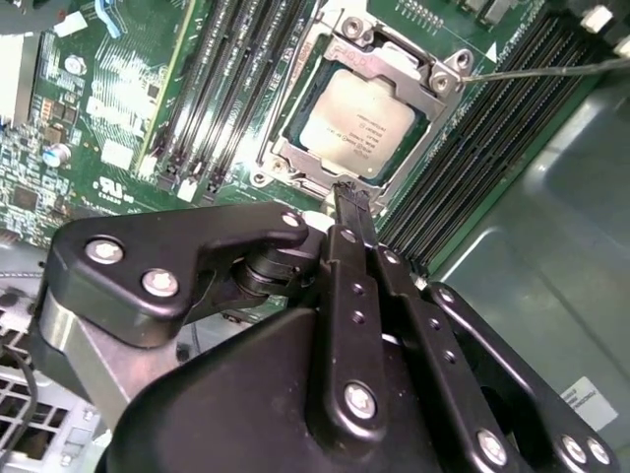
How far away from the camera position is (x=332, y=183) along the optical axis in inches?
7.66

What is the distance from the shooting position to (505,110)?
7.16 inches

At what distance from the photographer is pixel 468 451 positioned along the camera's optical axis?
63 millimetres

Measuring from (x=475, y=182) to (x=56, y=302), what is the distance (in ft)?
0.62

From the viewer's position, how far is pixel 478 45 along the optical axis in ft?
0.56

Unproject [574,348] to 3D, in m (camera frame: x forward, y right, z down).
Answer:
(0.144, 0.097, 0.043)

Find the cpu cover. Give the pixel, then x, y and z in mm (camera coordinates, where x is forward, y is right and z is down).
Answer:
(380, 48), at (160, 27, -77)

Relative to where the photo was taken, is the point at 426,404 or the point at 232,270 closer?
the point at 426,404

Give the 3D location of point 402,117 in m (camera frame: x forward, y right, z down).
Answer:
(0.177, 0.040, -0.053)

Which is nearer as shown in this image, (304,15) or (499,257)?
(304,15)

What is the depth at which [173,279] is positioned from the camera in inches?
2.90

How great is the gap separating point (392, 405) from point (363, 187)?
0.443ft

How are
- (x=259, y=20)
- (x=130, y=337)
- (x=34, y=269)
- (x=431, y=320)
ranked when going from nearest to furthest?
(x=130, y=337)
(x=431, y=320)
(x=259, y=20)
(x=34, y=269)

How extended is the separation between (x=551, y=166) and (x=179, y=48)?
179 millimetres

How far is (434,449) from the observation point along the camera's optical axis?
7.0 centimetres

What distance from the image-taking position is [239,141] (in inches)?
7.31

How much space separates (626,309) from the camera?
134 millimetres

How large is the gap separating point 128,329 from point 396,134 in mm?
147

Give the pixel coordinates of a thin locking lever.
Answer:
(551, 68)
